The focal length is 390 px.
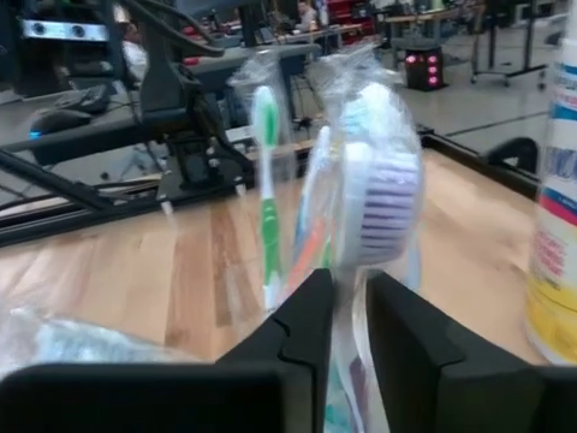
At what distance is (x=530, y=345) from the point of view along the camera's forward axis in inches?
10.09

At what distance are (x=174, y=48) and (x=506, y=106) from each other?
4.022 metres

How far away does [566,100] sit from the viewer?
0.184 meters

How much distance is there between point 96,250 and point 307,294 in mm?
479

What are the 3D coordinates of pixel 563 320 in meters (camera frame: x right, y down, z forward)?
(0.160, 0.061, 0.217)

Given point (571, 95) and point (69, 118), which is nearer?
point (571, 95)

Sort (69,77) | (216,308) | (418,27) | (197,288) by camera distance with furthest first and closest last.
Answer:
(418,27) > (197,288) > (216,308) > (69,77)

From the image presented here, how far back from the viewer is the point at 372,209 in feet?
0.283

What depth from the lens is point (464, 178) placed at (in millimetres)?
504

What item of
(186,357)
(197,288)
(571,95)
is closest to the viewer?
(571,95)

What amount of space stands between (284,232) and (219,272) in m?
0.182

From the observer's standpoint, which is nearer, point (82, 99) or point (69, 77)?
point (69, 77)

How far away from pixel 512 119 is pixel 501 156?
3394 mm

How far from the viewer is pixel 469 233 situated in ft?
1.274

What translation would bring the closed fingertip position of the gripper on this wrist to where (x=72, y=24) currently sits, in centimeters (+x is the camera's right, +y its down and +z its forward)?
(-14.5, -13.3, 13.0)

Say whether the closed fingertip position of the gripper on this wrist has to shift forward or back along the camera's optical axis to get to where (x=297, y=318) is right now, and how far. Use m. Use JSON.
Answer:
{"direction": "back", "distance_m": 0.034}

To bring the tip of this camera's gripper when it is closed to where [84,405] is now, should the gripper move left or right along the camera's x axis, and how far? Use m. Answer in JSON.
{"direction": "left", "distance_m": 0.036}

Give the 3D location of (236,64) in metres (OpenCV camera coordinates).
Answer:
(-0.126, -0.370, 0.958)

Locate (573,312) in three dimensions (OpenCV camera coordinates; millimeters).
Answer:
(161, 54, 209)

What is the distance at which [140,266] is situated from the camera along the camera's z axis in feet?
1.458

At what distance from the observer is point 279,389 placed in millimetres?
35

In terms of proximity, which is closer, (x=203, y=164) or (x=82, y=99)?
(x=203, y=164)

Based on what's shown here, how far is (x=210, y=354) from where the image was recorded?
0.306m

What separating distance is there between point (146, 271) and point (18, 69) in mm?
251

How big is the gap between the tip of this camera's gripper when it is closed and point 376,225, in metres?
0.027

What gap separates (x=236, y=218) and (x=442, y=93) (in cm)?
466.9

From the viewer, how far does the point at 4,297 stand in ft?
1.418
